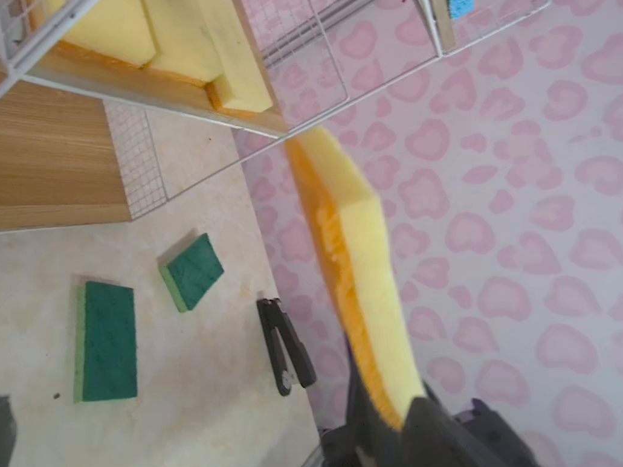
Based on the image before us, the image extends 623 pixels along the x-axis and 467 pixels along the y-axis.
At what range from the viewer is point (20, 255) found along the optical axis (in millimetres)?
360

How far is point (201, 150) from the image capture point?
74.3 centimetres

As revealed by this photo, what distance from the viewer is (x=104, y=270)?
45.8cm

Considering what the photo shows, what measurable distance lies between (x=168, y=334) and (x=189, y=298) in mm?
55

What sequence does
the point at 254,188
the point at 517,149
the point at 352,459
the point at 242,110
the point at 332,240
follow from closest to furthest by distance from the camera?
1. the point at 332,240
2. the point at 352,459
3. the point at 242,110
4. the point at 517,149
5. the point at 254,188

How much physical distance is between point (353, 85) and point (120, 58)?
2.299 ft

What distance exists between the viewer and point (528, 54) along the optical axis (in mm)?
758

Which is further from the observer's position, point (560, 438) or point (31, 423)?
point (560, 438)

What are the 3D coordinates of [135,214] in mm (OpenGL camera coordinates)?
(-242, 23, -518)

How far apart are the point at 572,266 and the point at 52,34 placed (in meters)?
0.799

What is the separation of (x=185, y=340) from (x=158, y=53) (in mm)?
427

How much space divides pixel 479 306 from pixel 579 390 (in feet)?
0.525

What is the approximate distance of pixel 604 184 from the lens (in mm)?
744

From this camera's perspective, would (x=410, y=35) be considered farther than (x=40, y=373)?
Yes

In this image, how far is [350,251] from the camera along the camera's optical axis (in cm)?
14.5

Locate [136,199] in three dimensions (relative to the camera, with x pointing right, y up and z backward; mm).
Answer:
(-246, 43, -532)

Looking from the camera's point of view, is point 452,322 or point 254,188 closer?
point 452,322

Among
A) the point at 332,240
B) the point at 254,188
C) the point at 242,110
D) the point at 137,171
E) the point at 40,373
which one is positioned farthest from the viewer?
the point at 254,188

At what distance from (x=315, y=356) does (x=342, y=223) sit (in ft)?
2.625

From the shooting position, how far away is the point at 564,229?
0.763 meters

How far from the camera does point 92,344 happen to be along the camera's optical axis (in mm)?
396

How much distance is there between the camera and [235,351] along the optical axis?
665 millimetres

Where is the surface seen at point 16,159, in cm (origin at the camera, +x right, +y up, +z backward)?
(-31.2, 7.2, -36.6)
